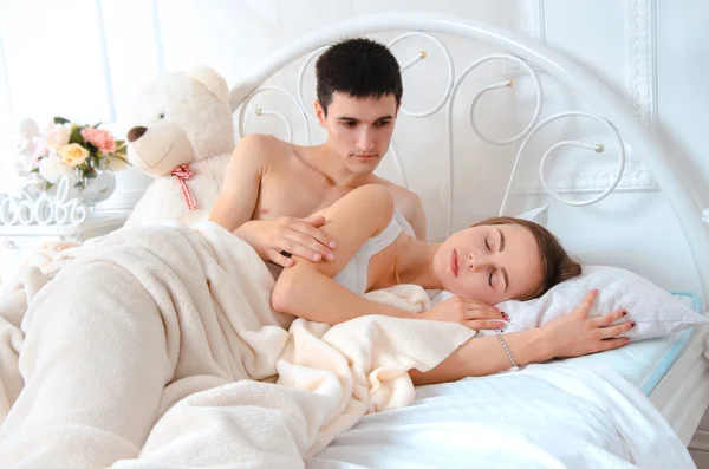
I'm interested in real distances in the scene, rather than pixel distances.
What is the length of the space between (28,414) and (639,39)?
1.60 m

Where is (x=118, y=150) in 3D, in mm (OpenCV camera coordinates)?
(-789, -281, 2182)

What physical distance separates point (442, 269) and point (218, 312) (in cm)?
52

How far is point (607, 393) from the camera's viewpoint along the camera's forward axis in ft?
3.28

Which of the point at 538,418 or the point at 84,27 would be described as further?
the point at 84,27

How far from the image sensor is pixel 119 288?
3.20 ft

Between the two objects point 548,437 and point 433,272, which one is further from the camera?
point 433,272

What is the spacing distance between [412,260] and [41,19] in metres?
2.12

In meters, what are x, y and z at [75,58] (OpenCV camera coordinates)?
(-1.14, -0.72, 2.66)

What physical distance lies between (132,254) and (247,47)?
141cm

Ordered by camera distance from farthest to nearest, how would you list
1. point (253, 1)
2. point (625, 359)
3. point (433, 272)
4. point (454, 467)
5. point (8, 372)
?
point (253, 1), point (433, 272), point (625, 359), point (8, 372), point (454, 467)

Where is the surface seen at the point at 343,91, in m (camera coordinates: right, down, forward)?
(-0.03, -0.34, 1.54)

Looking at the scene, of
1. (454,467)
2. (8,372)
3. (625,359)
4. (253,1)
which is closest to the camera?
(454,467)

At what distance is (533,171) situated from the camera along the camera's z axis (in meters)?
1.83

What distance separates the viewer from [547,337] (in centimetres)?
120

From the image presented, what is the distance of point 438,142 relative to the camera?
6.43ft

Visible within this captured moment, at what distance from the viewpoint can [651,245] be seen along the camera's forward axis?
5.65 feet

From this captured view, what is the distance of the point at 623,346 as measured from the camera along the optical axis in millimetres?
1257

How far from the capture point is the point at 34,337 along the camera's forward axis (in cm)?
94

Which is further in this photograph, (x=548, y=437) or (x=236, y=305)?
(x=236, y=305)

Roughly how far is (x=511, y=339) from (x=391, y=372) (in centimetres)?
27

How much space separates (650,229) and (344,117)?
2.83 feet

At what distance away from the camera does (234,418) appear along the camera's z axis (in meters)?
0.74
